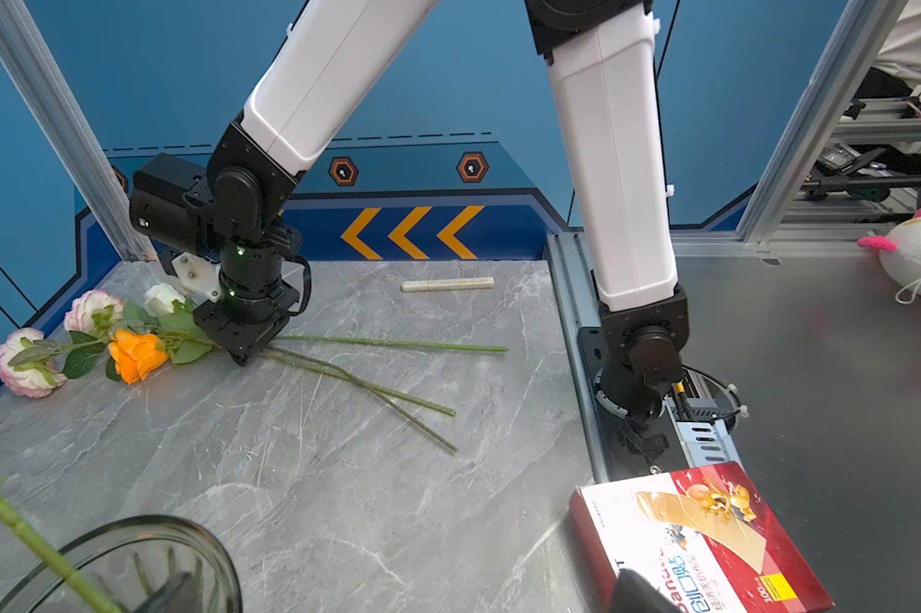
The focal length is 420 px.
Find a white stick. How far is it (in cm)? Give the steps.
Pixel: (447, 284)
Edge pixels: (400, 287), (494, 282)
Apparent size = sqrt((494 - 400)**2 + (287 - 282)**2) = 94 px
True size ~ 13.4 cm
Distance = focal length * true size / apparent size = 420 * 13.4 / 94 = 59.9 cm
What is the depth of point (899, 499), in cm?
36.9
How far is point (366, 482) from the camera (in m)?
0.42
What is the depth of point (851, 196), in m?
0.69
